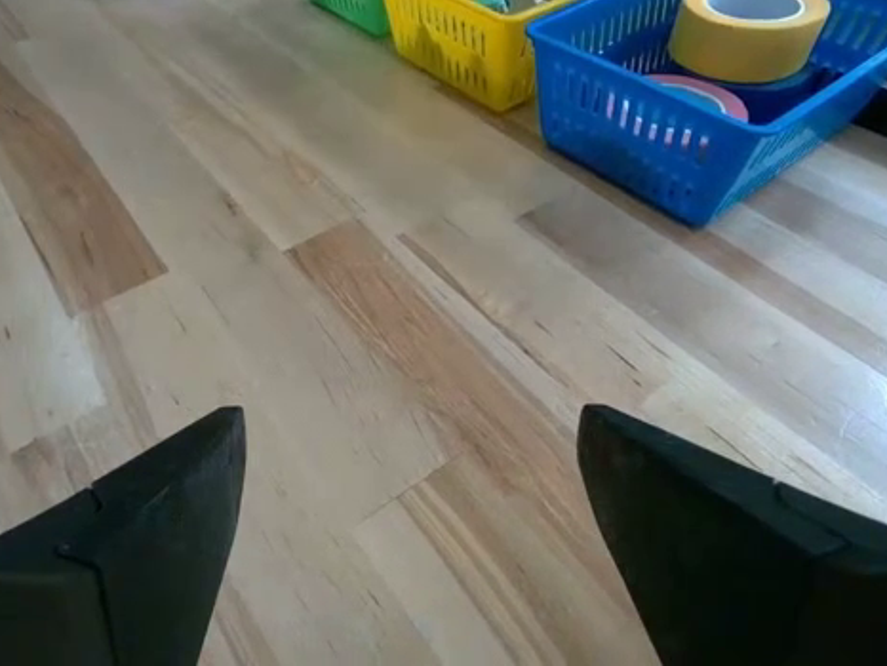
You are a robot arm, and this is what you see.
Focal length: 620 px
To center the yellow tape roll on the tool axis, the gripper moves 156 mm right and 83 mm up.
